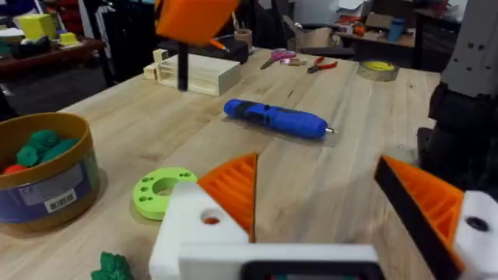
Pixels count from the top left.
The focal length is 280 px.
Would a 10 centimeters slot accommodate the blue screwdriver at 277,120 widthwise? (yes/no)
Yes
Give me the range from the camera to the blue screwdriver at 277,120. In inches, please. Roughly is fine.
21 inches or so.
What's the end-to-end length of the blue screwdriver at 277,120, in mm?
close to 225 millimeters
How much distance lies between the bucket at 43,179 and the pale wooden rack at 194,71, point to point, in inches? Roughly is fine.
It comes to 18 inches.
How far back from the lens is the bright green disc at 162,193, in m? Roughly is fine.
Close to 0.40 meters.
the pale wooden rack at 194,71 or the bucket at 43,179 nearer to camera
the bucket
